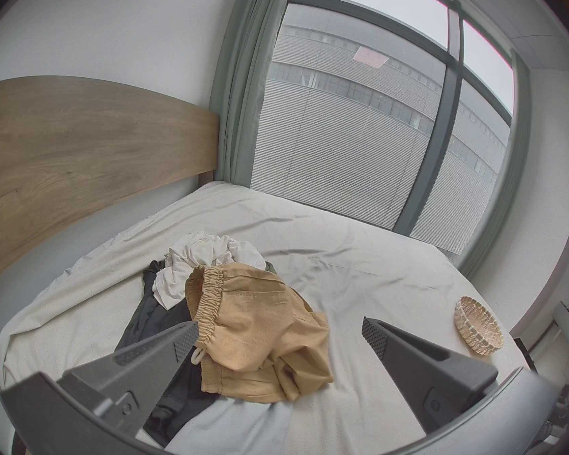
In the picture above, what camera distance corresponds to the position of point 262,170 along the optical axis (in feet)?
4.457

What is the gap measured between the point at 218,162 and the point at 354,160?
1037mm

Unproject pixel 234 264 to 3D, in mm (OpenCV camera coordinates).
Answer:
(-83, 61, 281)

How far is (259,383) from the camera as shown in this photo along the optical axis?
210 mm

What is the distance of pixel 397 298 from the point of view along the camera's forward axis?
1.775 ft

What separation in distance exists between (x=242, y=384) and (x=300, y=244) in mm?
553

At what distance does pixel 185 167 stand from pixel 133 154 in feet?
1.153

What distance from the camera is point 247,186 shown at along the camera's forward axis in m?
1.284

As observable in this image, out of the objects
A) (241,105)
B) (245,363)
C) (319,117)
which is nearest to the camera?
(245,363)

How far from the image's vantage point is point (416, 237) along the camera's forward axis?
4.521ft

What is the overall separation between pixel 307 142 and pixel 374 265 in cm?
100.7

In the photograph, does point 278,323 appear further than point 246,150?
No

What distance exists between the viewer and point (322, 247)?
732 mm

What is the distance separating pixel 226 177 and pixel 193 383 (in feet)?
4.081

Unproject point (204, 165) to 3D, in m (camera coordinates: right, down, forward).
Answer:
(-0.508, -0.401, 1.024)

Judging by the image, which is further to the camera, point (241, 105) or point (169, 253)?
point (241, 105)

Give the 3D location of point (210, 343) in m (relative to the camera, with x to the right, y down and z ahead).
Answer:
(-0.094, 0.147, 0.183)

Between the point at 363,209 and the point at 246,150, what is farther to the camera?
the point at 363,209

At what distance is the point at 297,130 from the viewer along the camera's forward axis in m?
1.230

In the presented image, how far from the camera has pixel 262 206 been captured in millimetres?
1003

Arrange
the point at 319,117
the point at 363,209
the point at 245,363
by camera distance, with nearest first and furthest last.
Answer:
the point at 245,363, the point at 319,117, the point at 363,209

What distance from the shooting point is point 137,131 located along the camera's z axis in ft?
1.491

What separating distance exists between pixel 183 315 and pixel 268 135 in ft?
4.322
